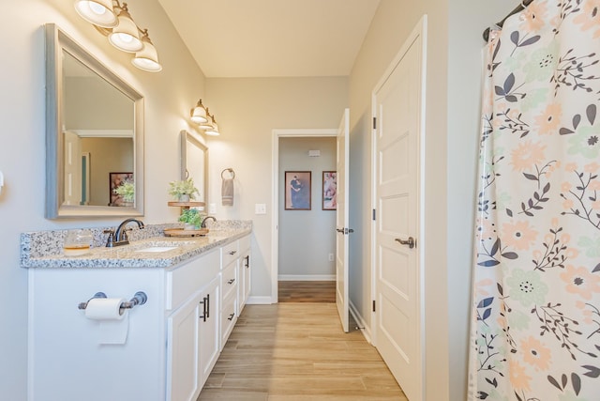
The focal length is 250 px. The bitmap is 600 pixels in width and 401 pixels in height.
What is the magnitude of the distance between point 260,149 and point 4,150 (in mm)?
2287

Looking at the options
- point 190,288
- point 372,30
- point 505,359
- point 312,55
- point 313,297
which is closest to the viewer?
point 505,359

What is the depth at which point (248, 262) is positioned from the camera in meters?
2.87

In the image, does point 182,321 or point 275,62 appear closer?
point 182,321

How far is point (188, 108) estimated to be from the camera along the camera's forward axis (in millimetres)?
2578

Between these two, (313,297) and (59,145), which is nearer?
(59,145)

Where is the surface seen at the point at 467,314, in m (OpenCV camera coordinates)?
(0.71, 0.48, 1.08)

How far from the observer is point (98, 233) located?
52.4 inches

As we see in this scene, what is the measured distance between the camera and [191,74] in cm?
267

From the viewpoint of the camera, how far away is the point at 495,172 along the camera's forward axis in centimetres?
98

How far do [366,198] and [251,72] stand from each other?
2.03m

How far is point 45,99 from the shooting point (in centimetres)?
107

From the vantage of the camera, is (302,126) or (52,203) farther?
(302,126)

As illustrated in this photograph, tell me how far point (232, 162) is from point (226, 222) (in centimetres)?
72

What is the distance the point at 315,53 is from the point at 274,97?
72cm

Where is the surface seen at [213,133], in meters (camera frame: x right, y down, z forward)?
(-1.00, -0.77, 2.92)

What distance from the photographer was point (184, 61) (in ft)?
8.16

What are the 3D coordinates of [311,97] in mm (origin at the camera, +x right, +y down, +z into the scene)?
(144, -1269, 3121)

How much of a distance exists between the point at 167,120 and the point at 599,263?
8.43 feet

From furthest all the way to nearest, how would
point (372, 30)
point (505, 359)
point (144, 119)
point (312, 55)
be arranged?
point (312, 55) → point (372, 30) → point (144, 119) → point (505, 359)

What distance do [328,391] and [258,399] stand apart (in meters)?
0.43

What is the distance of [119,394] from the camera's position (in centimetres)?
99

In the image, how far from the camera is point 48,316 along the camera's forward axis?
38.6 inches
